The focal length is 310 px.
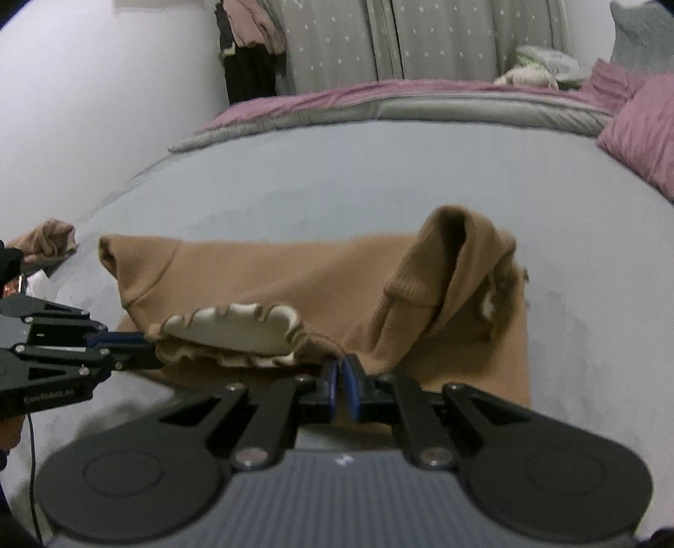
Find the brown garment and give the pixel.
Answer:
(294, 269)

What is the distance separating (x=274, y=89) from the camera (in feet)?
7.456

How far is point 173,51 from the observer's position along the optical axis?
1.632 meters

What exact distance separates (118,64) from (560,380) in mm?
2536

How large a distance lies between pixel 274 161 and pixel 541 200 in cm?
58.7

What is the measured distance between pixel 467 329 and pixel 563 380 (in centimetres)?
9.4

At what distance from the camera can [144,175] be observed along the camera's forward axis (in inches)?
41.33

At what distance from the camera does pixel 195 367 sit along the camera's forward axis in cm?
18.9

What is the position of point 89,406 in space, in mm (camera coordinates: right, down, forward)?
(-255, 120, 221)

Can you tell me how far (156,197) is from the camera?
2.332ft

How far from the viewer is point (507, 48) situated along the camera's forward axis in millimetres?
1542

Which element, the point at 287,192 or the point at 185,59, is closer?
the point at 287,192

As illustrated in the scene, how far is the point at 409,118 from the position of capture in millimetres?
860

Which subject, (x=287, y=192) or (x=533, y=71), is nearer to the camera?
(x=287, y=192)

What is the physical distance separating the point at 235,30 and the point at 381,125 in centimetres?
207.5

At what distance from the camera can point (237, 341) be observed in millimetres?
160

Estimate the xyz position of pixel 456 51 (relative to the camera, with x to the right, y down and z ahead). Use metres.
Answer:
(0.817, -1.701, 1.666)

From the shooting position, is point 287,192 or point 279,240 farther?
point 287,192
